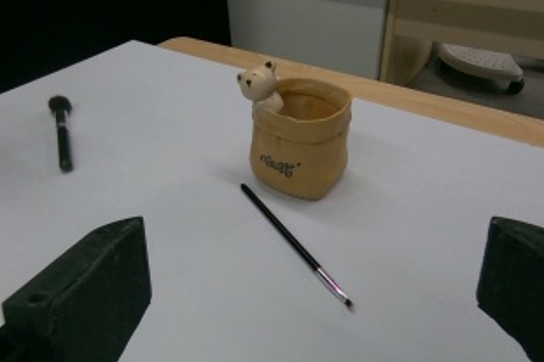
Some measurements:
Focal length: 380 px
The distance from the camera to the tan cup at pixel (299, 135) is 27.6cm.
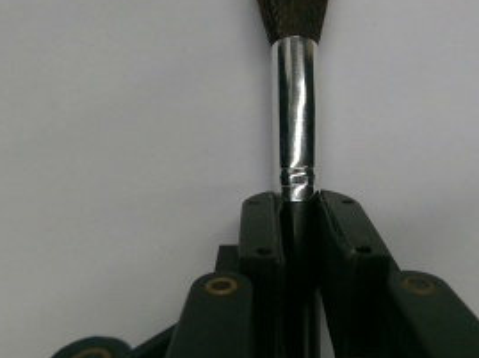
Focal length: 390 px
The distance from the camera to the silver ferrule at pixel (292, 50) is 9.3cm.
